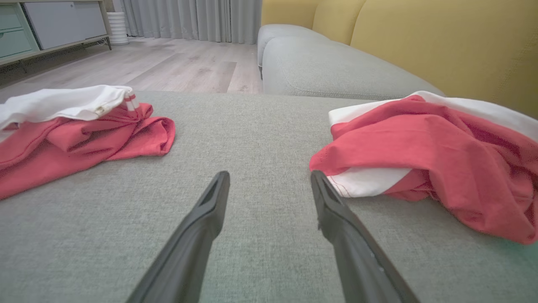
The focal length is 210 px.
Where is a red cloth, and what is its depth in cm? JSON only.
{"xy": [471, 159], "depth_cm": 15.4}
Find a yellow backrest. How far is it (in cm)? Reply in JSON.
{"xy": [337, 11], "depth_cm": 168.5}
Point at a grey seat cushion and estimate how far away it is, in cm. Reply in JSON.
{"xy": [312, 67], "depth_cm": 67.1}
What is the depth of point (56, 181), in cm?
17.7
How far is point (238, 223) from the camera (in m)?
0.157
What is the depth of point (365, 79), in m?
0.617
